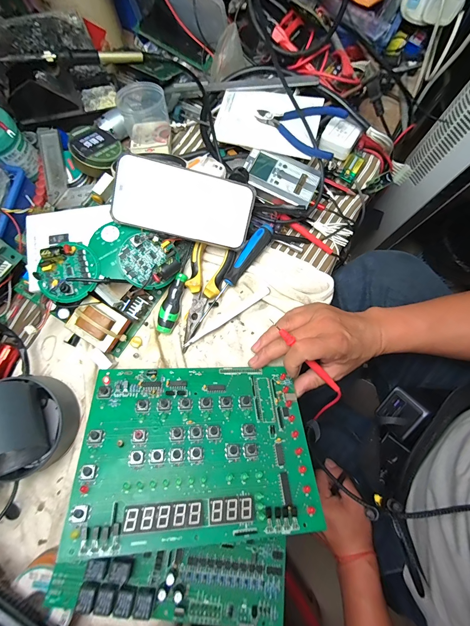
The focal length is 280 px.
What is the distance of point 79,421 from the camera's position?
0.348 meters

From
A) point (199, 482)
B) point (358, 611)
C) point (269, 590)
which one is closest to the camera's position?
point (199, 482)

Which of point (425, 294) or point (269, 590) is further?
point (425, 294)

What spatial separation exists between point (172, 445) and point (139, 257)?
0.696ft

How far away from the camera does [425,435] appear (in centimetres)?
33.1

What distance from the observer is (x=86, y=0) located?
0.376 metres

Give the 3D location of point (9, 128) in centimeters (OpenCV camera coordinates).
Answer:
(-27.8, -22.9, 35.0)

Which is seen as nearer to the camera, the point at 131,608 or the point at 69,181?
the point at 131,608

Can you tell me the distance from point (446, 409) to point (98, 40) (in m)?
0.692

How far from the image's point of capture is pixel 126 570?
272mm

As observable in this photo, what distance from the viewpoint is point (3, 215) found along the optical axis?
0.354m

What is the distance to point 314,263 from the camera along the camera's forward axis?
1.318 ft

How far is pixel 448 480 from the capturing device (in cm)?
28.8

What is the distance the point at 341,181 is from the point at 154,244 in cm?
28.6

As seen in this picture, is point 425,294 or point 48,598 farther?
point 425,294

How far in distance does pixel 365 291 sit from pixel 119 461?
360mm

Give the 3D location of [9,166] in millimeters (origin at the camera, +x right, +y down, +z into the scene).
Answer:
(-292, -189, 366)

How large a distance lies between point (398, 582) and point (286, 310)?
0.388m

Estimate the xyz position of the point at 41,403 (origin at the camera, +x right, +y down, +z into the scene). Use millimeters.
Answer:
(-228, 107, 334)

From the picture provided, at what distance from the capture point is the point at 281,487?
26.4 centimetres

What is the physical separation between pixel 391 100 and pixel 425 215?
0.314 m

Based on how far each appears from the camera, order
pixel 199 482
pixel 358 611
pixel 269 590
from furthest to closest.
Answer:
pixel 358 611, pixel 269 590, pixel 199 482

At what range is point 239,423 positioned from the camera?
29.6cm
